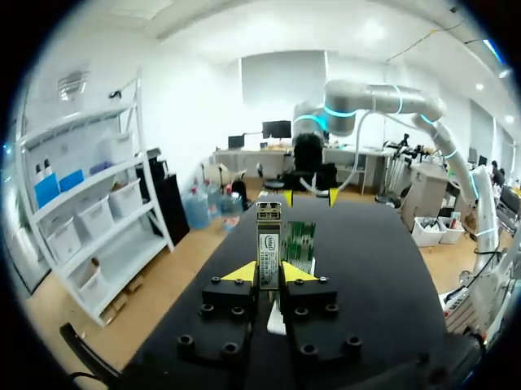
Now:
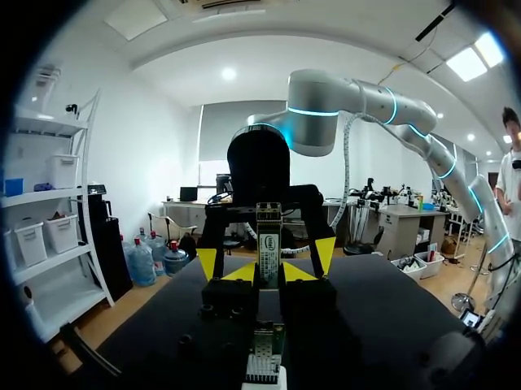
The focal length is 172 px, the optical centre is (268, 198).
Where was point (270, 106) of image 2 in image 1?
[308, 56]
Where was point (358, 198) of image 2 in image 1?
[394, 151]
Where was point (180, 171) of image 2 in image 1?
[225, 121]
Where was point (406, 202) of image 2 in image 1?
[440, 163]
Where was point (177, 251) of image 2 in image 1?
[231, 195]
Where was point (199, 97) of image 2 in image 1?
[236, 53]
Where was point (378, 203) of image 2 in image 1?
[411, 159]
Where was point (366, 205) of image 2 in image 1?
[401, 158]
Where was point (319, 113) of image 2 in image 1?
[342, 114]
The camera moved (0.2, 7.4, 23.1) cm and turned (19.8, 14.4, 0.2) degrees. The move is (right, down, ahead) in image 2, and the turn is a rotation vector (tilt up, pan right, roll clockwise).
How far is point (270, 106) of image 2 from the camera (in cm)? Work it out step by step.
Same point in image 1: (308, 56)
Lens distortion: too large to triangulate
Estimated depth ≈ 274.1 cm
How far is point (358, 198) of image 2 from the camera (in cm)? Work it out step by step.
Same point in image 1: (394, 151)
Lens distortion: too large to triangulate
Estimated depth ≈ 223.8 cm
